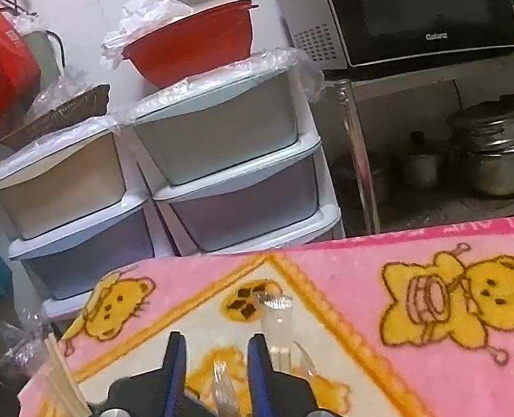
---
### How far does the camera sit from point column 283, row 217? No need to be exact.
approximately 79 cm

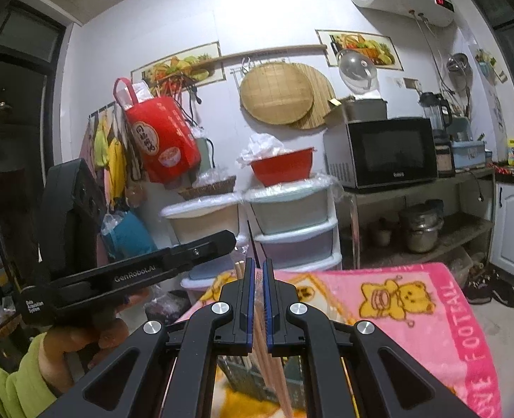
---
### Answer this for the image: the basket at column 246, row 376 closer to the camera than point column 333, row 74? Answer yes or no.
yes

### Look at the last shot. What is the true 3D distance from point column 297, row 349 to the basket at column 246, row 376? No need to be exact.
approximately 30 cm

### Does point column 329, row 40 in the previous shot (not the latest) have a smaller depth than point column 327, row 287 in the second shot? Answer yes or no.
no

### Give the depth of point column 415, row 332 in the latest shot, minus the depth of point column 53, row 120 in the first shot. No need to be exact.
-36 cm

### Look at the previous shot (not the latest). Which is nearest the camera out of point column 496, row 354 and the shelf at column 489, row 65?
point column 496, row 354

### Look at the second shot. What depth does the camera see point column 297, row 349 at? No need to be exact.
approximately 6 cm

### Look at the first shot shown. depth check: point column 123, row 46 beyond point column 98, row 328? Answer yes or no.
yes

